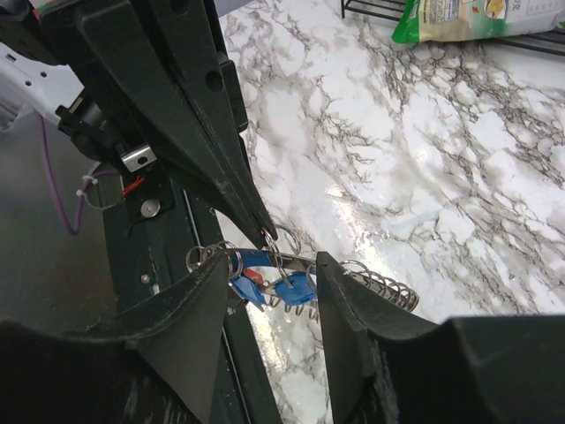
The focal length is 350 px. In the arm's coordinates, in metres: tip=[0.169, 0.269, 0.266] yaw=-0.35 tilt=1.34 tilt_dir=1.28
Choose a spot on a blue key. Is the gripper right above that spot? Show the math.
Blue key: pixel (295, 296)
Where the gripper would land: (291, 285)
Gap right in the image ≈ 0.000 m
Gap up in the image ≈ -0.004 m
Image right, in the arm's axes = (cos(yaw), sin(yaw)) = (cos(-0.35), sin(-0.35)) = (0.939, -0.343)
Image up, in the arm's axes = (-sin(yaw), cos(yaw)) = (0.343, 0.939)
Move = gap right * image right + gap up * image up = 0.000 * (0.939, -0.343) + (-0.004) * (0.343, 0.939) = (-0.001, -0.004) m
New position = tip + move = (0.169, 0.269) + (-0.001, -0.004) = (0.168, 0.265) m
Length of the move = sqrt((-0.001)^2 + (-0.004)^2) = 0.004 m
Lined up (within 0.02 m)? 0.004 < 0.02, so yes
